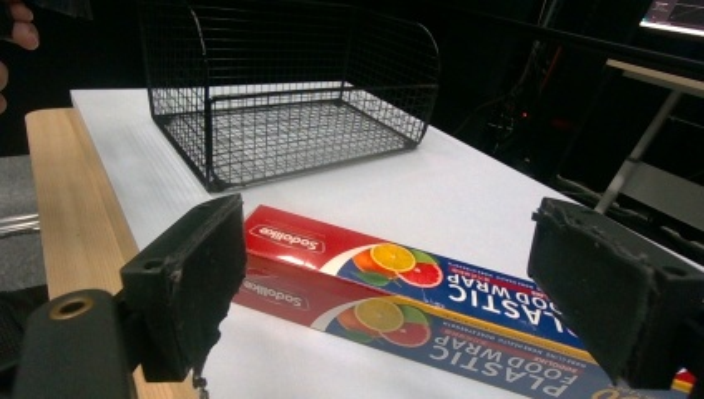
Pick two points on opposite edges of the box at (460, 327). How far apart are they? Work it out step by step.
True size: about 7.1 cm
Edges: (447, 369), (479, 268)
Size in pixels = sqrt((479 - 447)^2 + (369 - 268)^2) = 106 px
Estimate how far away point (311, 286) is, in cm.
23.3
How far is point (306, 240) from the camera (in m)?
0.248
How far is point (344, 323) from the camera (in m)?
0.242
